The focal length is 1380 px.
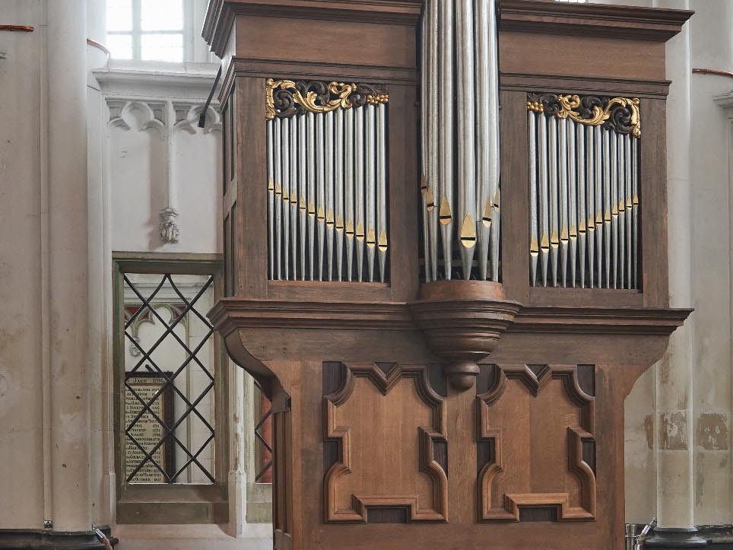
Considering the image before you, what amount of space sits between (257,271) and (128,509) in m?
2.95

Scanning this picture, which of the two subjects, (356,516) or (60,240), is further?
(60,240)

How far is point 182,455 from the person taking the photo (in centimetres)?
940

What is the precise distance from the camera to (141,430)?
30.4ft

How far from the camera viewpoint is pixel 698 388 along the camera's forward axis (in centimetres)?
899

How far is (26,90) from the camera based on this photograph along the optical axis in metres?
8.45

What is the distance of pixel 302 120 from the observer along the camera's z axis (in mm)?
6807

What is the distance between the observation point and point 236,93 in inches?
266

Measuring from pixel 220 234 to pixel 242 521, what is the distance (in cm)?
189

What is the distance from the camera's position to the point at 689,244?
9.04 m

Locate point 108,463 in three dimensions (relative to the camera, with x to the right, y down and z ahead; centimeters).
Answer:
(-165, 120, 876)

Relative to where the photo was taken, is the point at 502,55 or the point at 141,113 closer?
the point at 502,55

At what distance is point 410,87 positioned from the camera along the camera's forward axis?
695cm

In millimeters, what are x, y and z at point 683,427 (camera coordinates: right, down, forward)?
(2049, 982, 8844)

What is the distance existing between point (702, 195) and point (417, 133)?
2965mm

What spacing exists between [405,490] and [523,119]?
6.44ft

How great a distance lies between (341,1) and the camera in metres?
6.84

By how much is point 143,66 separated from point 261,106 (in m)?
2.59

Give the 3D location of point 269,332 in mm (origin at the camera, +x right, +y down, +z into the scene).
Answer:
(-470, 281, 6672)

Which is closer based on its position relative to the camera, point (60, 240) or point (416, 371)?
point (416, 371)

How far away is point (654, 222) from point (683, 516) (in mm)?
2464
